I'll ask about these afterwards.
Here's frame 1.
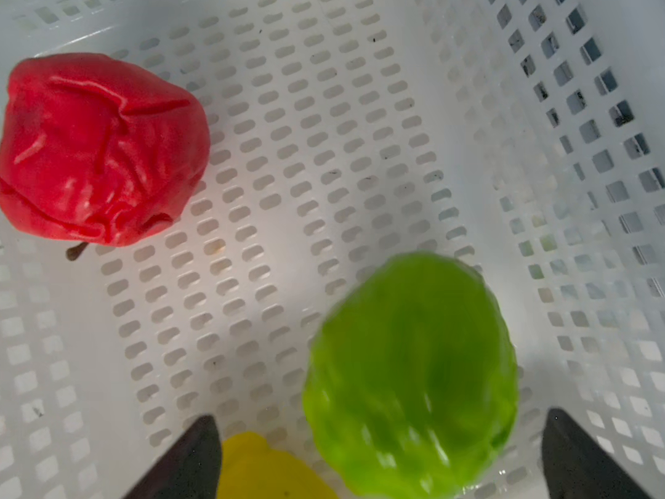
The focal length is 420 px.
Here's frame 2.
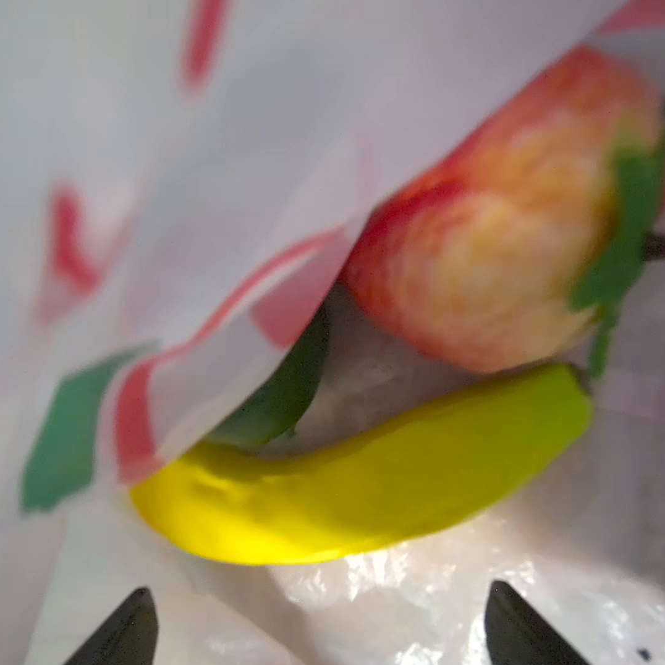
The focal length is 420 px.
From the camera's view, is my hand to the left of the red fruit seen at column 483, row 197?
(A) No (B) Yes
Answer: B
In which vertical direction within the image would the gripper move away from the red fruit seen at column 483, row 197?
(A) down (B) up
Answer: A
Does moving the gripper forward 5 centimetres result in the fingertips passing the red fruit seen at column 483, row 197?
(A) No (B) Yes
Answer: B
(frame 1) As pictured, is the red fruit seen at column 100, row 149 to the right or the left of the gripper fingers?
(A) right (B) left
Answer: B
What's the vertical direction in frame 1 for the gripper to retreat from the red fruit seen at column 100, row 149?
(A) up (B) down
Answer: B
